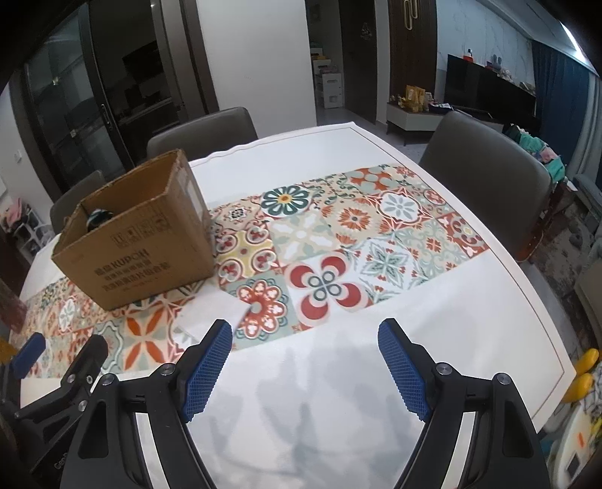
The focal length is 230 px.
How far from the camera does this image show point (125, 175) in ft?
0.925

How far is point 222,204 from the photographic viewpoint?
17.26 inches

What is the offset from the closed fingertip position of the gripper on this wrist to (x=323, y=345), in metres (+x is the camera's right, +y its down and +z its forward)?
(0.021, 0.061, 0.122)

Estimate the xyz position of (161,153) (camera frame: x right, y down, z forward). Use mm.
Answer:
(-467, -346, 596)

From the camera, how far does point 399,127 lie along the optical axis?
205.5cm

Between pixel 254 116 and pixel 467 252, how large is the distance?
1.412 meters

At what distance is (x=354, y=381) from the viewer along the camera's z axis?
221mm

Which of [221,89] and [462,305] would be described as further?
[221,89]

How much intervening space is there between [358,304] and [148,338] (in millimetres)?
298

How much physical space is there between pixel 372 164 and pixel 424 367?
49.4cm

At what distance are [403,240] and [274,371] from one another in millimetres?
261

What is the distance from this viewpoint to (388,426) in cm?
18.4

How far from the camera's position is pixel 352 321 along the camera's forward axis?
10.47 inches

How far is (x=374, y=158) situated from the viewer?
0.503 metres

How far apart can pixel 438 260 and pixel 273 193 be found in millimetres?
322

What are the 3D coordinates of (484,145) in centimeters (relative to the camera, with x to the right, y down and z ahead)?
(43.2, -27.4, 38.0)

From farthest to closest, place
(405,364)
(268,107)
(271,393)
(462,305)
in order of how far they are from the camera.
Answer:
1. (268,107)
2. (462,305)
3. (271,393)
4. (405,364)

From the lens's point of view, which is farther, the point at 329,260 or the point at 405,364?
the point at 329,260

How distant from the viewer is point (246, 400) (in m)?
0.217

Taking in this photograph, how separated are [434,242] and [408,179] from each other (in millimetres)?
185

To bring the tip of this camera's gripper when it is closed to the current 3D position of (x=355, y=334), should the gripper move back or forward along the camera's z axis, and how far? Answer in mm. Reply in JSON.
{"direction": "forward", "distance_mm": 126}

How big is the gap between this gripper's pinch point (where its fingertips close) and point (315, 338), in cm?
14.0

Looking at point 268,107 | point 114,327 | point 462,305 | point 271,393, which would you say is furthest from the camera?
point 268,107

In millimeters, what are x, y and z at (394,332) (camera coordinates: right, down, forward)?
(42, 34, 100)

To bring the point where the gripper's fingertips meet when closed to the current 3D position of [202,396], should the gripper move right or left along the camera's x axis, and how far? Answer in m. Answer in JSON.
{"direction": "left", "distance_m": 0.042}

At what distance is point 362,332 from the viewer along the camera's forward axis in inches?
10.07

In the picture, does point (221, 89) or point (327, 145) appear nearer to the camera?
point (327, 145)
